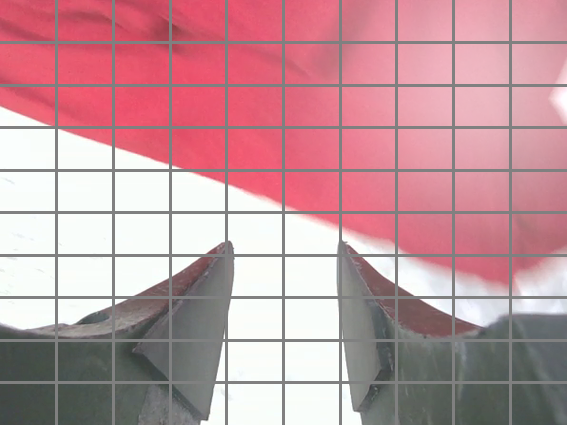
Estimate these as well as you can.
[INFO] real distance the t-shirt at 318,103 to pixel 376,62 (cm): 4.1
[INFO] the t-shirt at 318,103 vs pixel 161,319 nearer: pixel 161,319
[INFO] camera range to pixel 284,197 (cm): 25.0
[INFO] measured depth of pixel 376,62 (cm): 21.2
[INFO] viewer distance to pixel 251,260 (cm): 28.1
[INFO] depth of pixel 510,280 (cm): 23.1
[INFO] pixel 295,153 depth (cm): 23.9
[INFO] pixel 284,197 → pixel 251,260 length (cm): 6.1
